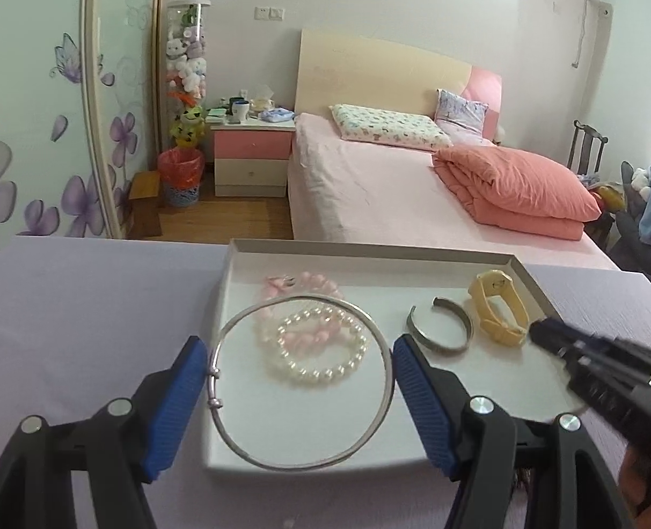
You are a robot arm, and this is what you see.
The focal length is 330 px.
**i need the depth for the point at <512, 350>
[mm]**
About 280 mm.

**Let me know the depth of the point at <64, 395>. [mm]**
About 173 mm.

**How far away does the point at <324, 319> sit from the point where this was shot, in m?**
About 0.266 m.

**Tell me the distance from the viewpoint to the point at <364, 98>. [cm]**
About 190.5 cm.

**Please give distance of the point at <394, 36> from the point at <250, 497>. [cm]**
About 230.4 cm.

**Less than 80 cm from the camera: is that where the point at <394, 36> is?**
No.

